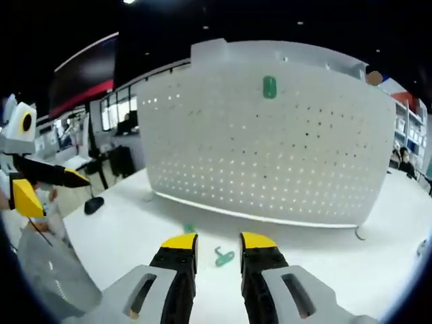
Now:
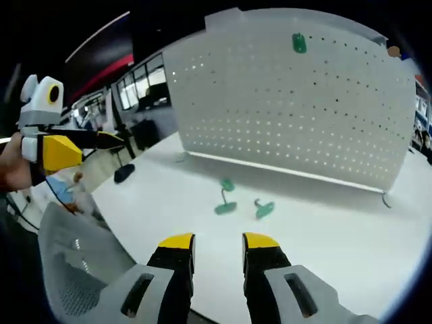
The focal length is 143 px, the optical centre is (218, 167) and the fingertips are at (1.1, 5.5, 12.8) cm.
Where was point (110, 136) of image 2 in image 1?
[76, 174]
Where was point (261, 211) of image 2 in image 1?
[221, 260]
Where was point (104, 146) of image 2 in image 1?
[71, 185]
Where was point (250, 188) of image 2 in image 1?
[211, 235]
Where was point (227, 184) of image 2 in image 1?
[189, 230]
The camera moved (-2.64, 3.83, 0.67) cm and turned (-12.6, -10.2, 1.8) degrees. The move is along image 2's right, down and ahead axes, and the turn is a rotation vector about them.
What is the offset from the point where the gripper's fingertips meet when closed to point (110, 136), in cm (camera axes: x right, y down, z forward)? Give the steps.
Match in image 1: (76, 174)
Lens distortion: too large to triangulate
Depth ≈ 16.2 cm
Right of the camera ≈ -15.9 cm
Down from the camera ≈ -4.5 cm
From the fingertips = (right, down, depth) - fingertips = (-15.9, -4.5, 16.2) - (1.1, 5.5, 12.8) = (-17.0, -10.0, 3.4) cm
Is that point where the fingertips would close? no
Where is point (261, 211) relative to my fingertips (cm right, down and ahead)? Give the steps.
Match in image 1: (221, 260)
Lens distortion: too large to triangulate
Depth ≈ 25.0 cm
Right of the camera ≈ 8.0 cm
Down from the camera ≈ 8.3 cm
From the fingertips = (right, down, depth) - fingertips = (8.0, 8.3, 25.0) - (1.1, 5.5, 12.8) = (6.9, 2.8, 12.2) cm
Is that point where the fingertips would close? no
